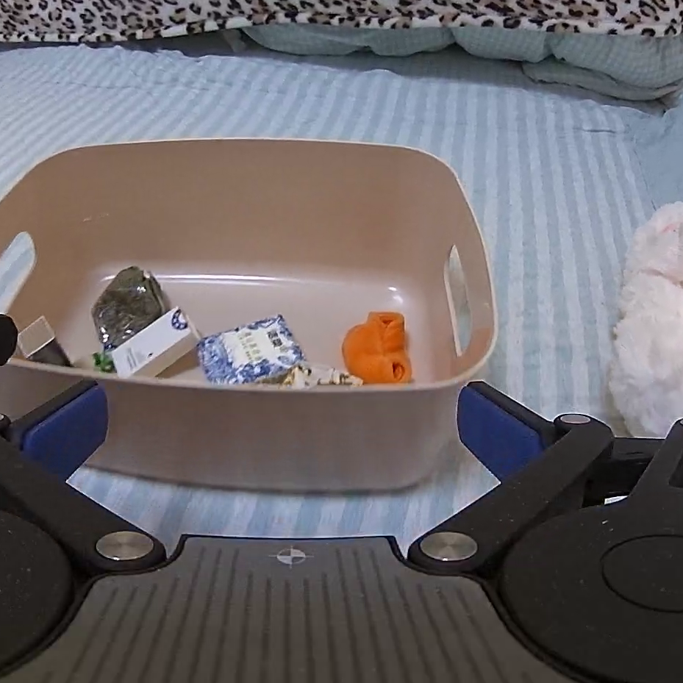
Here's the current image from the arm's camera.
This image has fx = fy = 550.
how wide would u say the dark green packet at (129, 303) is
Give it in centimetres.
5.6 centimetres
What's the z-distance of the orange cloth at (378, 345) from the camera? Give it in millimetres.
344 millimetres
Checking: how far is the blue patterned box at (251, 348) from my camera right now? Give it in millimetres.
342 millimetres
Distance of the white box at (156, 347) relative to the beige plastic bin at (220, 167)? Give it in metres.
0.129 metres
